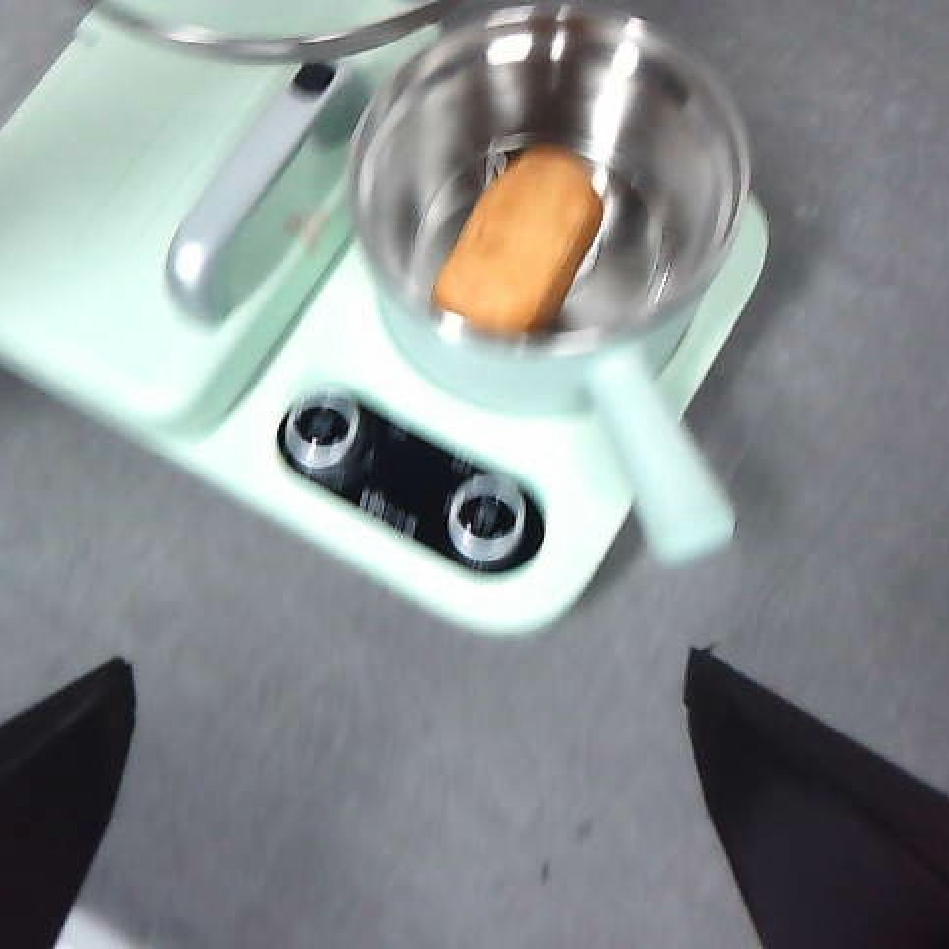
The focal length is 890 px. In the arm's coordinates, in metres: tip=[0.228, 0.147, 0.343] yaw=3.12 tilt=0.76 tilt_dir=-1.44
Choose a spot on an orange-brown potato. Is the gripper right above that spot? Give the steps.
Orange-brown potato: pixel (517, 238)
Spot straight below the gripper: (499, 784)
Gap right in the picture ≈ 0.018 m
Gap up in the picture ≈ 0.193 m
Picture right, in the arm's axes = (cos(yaw), sin(yaw)) = (cos(3.12), sin(3.12)) = (-1.000, 0.022)
Picture up, in the arm's axes = (-sin(yaw), cos(yaw)) = (-0.022, -1.000)
Move = gap right × picture right + gap up × picture up = 0.018 × (-1.000, 0.022) + 0.193 × (-0.022, -1.000) = (-0.022, -0.193) m
Goal = tip + move = (0.228, 0.147) + (-0.022, -0.193) = (0.206, -0.046) m
Distance to move = √((-0.022)² + (-0.193)²) = 0.194 m
Lined up (within 0.02 m)? 0.194 ≥ 0.02, so no
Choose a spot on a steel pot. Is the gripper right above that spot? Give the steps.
Steel pot: pixel (631, 198)
Spot straight below the gripper: (499, 784)
Gap right in the picture ≈ 0.067 m
Gap up in the picture ≈ 0.232 m
Picture right, in the arm's axes = (cos(yaw), sin(yaw)) = (cos(3.12), sin(3.12)) = (-1.000, 0.022)
Picture up, in the arm's axes = (-sin(yaw), cos(yaw)) = (-0.022, -1.000)
Move = gap right × picture right + gap up × picture up = 0.067 × (-1.000, 0.022) + 0.232 × (-0.022, -1.000) = (-0.072, -0.231) m
Goal = tip + move = (0.228, 0.147) + (-0.072, -0.231) = (0.156, -0.084) m
Distance to move = √((-0.072)² + (-0.231)²) = 0.242 m
Lined up (within 0.02 m)? 0.242 ≥ 0.02, so no
